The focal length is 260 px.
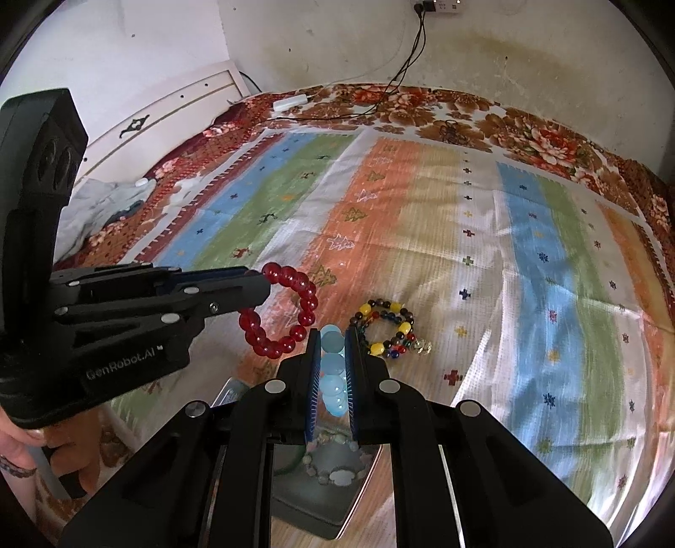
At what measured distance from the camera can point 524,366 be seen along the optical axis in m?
0.231

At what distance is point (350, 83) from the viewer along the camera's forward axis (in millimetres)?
844

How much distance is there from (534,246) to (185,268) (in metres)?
0.587

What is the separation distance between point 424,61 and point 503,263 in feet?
2.737

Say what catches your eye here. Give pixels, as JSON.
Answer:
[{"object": "red bead bracelet", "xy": [280, 314]}, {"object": "multicoloured bead bracelet", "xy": [390, 331]}, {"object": "open tray", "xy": [320, 501]}, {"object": "pale blue bead bracelet", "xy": [333, 366]}, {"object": "pale stone bracelet", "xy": [335, 461]}]

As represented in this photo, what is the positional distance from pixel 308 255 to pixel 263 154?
422 millimetres

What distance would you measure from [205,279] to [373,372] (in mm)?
90

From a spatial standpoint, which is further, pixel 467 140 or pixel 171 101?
pixel 171 101

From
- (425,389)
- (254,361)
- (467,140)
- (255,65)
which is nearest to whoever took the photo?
(425,389)

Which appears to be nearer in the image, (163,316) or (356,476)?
(163,316)

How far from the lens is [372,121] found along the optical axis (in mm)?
698

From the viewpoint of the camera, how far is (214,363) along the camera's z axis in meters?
0.273

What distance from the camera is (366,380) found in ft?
0.274

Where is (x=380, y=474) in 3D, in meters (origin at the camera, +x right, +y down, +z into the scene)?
(0.040, 0.181, 0.185)

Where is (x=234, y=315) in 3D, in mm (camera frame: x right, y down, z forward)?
(-132, 50, 315)

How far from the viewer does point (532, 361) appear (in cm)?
23.2

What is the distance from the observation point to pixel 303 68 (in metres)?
0.853

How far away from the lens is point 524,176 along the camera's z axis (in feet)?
1.573
